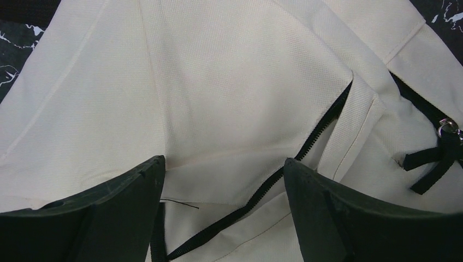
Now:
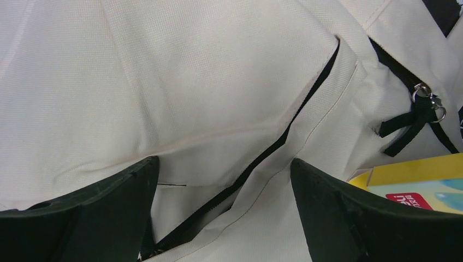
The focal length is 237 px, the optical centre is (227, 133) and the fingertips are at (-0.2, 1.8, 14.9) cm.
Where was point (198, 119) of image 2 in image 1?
[217, 137]
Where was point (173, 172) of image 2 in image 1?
[188, 187]
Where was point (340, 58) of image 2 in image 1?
[356, 90]
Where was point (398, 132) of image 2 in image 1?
[426, 168]
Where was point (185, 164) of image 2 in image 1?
[200, 180]
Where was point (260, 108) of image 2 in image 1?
[275, 131]
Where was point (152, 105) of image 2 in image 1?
[177, 122]
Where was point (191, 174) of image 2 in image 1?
[205, 191]
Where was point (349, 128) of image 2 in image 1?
[371, 159]
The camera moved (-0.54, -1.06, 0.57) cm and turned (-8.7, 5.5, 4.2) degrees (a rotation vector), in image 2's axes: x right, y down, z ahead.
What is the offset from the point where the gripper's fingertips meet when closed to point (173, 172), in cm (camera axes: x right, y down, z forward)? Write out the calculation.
Same point in image 1: (188, 187)
Lens distortion: small
Corrected for the turn = (188, 187) rotated by (8.7, -5.5, -4.2) degrees = (168, 154)
Parallax in y = 154 − 172 = -18 px
Pixels from centre = 154 − 133 = 21 px
Depth = (focal length × move down − pixels from centre × move ahead) / parallax = (237 × (-1.06) − 21 × 0.57) / (-18) = (-251.22 − 11.97) / (-18) = -263.19 / (-18) = 14.6 cm
Right of the camera = (x − centre x) × depth / focal length = (173 − 227) × 14.6 / 237 = -3.3 cm
Down from the camera = (y − centre y) × depth / focal length = (172 − 133) × 14.6 / 237 = 2.4 cm
From the fingertips = (right, down, depth) − fingertips = (-3.3, 2.4, 14.6) − (-0.2, 1.8, 14.9) = (-3.1, 0.6, -0.3) cm
Is that point where the fingertips would close? maybe
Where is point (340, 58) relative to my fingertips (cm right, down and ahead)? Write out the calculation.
Same point in image 1: (356, 90)
Lens distortion: small
Corrected for the turn = (356, 90) rotated by (8.7, -5.5, -4.2) degrees = (328, 46)
Parallax in x = 328 − 340 = -12 px
Pixels from centre = 328 − 227 = 101 px
Depth = (focal length × move right − pixels from centre × move ahead) / parallax = (237 × (-0.54) − 101 × 0.57) / (-12) = (-127.98 − 57.57) / (-12) = -185.55 / (-12) = 15.5 cm
Right of the camera = (x − centre x) × depth / focal length = (340 − 227) × 15.5 / 237 = 7.4 cm
Down from the camera = (y − centre y) × depth / focal length = (58 − 133) × 15.5 / 237 = -4.9 cm
From the fingertips = (right, down, depth) − fingertips = (7.4, -4.9, 15.5) − (-0.2, 1.8, 14.9) = (7.6, -6.7, 0.6) cm
Is that point where the fingertips would close? no
